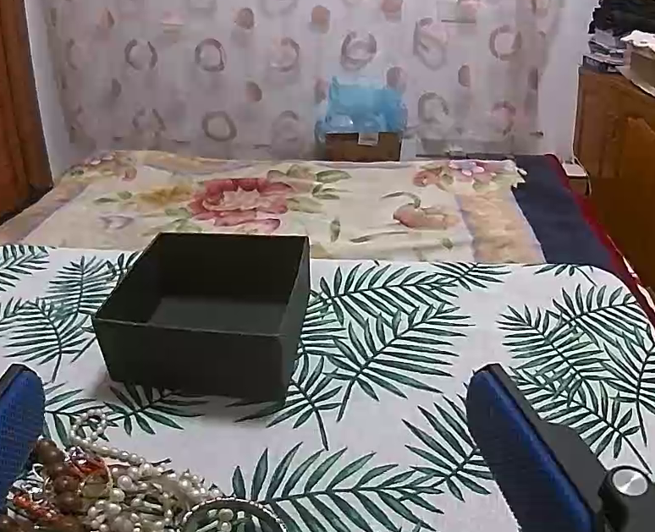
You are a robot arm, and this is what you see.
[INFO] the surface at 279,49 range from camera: 205.6 cm
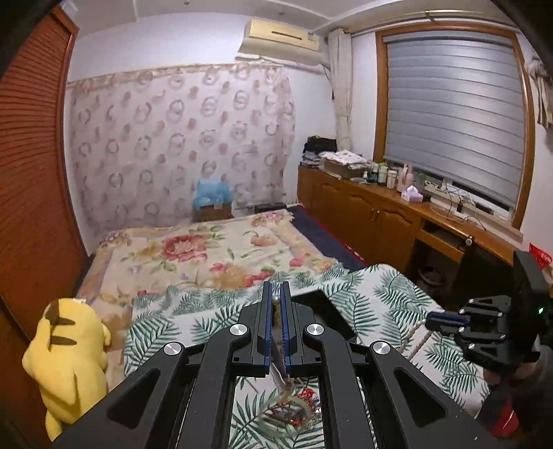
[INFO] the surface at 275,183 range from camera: 226.4 cm
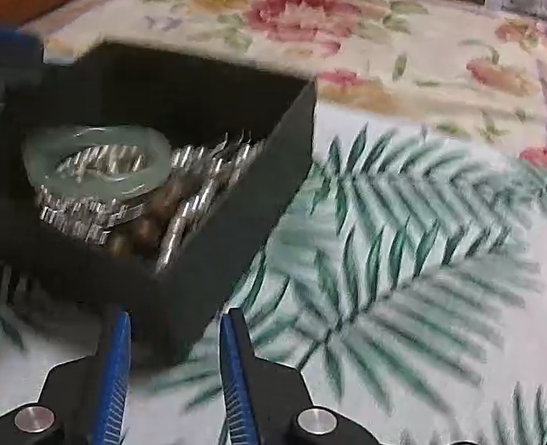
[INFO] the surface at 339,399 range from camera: 17.7 cm
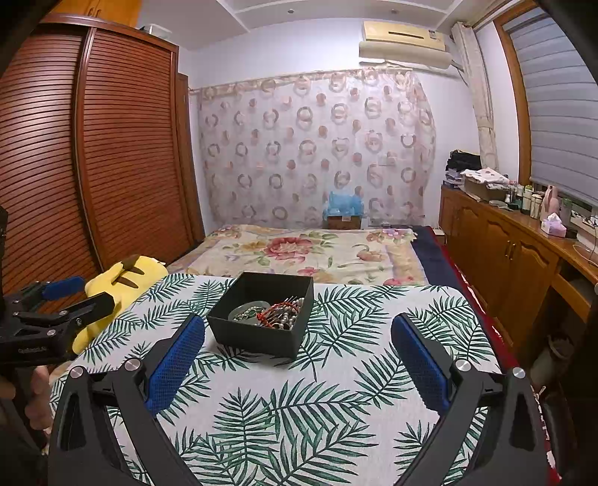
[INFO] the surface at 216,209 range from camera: 235.5 cm
